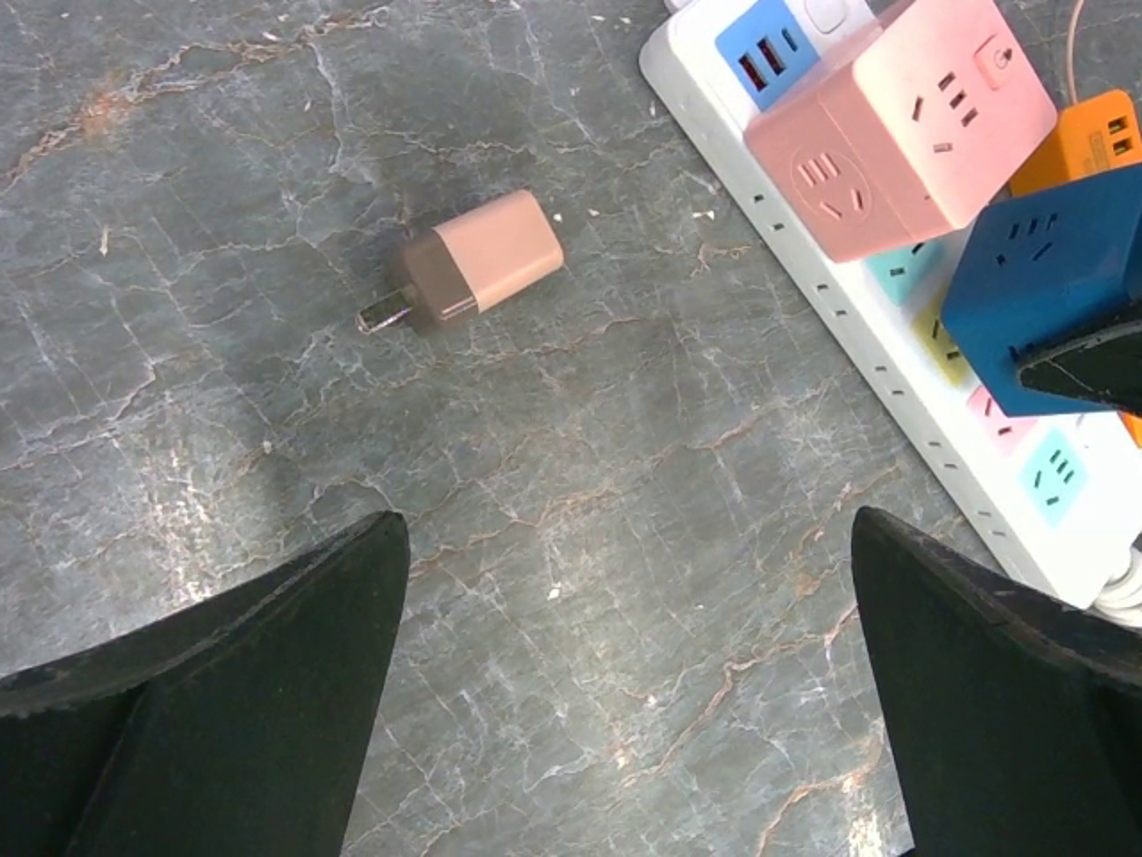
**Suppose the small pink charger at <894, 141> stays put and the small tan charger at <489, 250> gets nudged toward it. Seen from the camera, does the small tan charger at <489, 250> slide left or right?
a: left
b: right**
b

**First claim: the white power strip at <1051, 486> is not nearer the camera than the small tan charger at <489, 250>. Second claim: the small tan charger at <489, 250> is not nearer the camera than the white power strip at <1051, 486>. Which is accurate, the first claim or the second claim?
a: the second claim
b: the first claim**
b

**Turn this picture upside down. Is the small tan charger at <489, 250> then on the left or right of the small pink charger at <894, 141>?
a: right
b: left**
a

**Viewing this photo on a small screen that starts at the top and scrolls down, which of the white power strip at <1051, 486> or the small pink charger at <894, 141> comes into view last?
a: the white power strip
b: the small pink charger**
a

